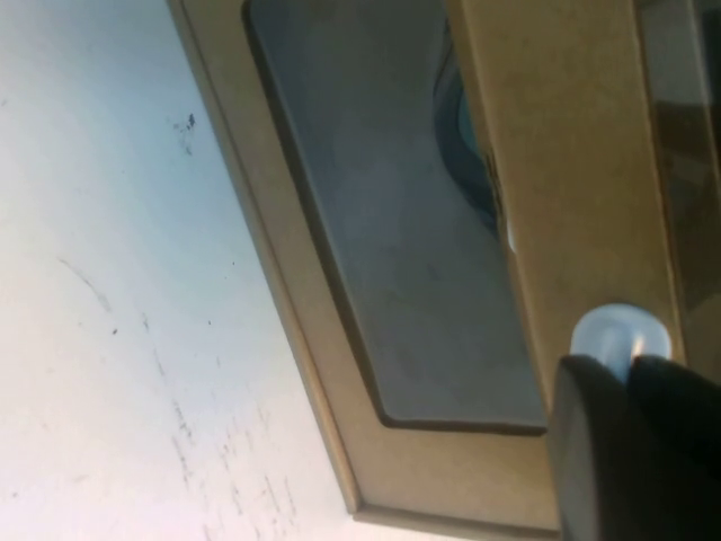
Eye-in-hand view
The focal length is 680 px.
Input: please estimate depth for the point at [91, 512]
(A) 9 inches
(B) 19 inches
(C) 13 inches
Output: (A) 9 inches
Input: Depth reading at the point at [114, 460]?
(A) 9 inches
(B) 18 inches
(C) 5 inches
(D) 2 inches
Output: (A) 9 inches
Input: How far back from the lens is the point at [166, 399]?
(A) 10 inches
(B) 6 inches
Output: (A) 10 inches
Input: Any idea how far the point at [114, 460] is from the point at [166, 399]? Round it.
Output: 1 inch
Input: How far does the camera sit from the point at [153, 152]?
(A) 16 inches
(B) 10 inches
(C) 24 inches
Output: (B) 10 inches
Input: Could you estimate how far the point at [76, 502] is from the camera?
(A) 5 inches
(B) 8 inches
Output: (B) 8 inches
Input: How far does the point at [95, 38] lie from the point of view of this shot?
(A) 9 inches
(B) 20 inches
Output: (A) 9 inches
